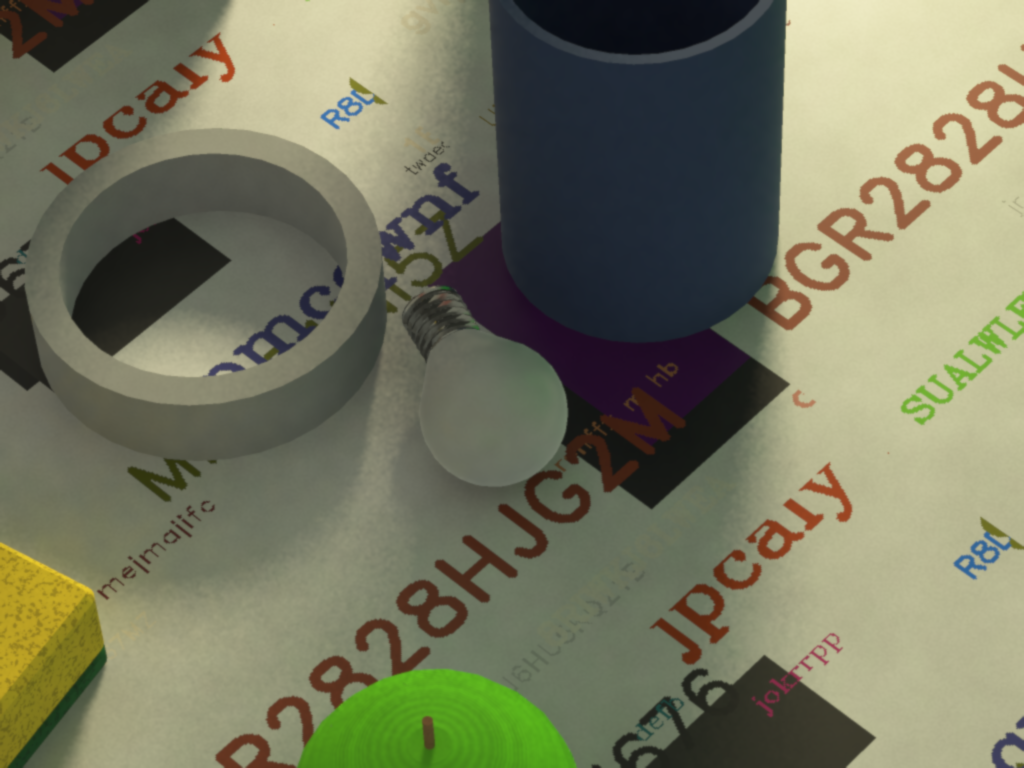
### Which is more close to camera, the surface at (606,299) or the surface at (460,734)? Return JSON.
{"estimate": "surface at (460,734)"}

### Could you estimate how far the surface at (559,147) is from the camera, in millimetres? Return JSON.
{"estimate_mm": 961}

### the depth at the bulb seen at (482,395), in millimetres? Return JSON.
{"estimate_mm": 960}

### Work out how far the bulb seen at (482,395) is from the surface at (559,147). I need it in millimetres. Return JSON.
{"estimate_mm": 65}

